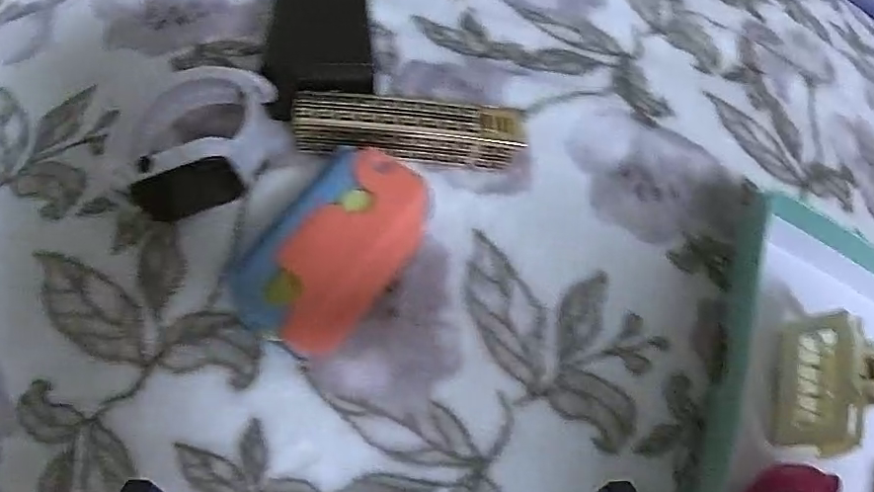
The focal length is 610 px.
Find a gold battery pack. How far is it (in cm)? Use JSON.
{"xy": [429, 130], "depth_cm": 19.4}
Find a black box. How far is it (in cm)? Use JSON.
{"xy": [319, 37], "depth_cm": 19.2}
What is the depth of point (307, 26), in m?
0.194
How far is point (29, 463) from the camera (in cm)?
16.9
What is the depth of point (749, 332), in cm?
16.9
